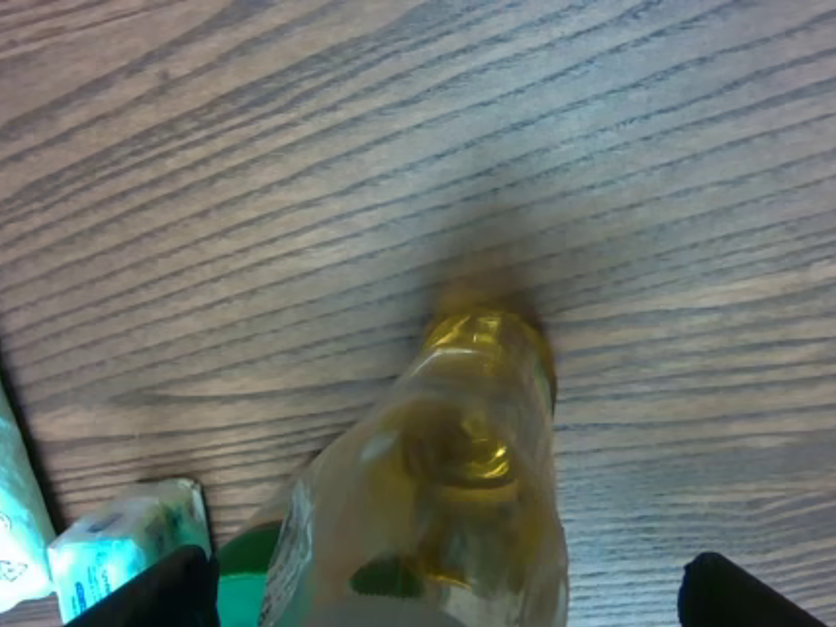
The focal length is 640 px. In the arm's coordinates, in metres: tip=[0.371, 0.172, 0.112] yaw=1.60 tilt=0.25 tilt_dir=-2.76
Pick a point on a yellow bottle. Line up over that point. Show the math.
Yellow bottle: at (421, 522)
Spot straight below the gripper: (499, 386)
Offset right in the image ≈ -0.005 m
Offset up in the image ≈ 0.015 m, ignoring height (the point only appears below the landing spot because of the viewpoint)
Image right, in the arm's axes = (cos(yaw), sin(yaw)) = (cos(1.60), sin(1.60)) = (-0.029, 1.000)
Image up, in the arm's axes = (-sin(yaw), cos(yaw)) = (-1.000, -0.029)
Move = offset right × image right + offset up × image up = -0.005 × (-0.029, 1.000) + 0.015 × (-1.000, -0.029) = (-0.015, -0.005) m
New position = tip + move = (0.371, 0.172) + (-0.015, -0.005) = (0.356, 0.167) m
Length of the move = √((-0.015)² + (-0.005)²) = 0.016 m
Lined up before the move (within 0.02 m)? 0.016 < 0.02, so yes
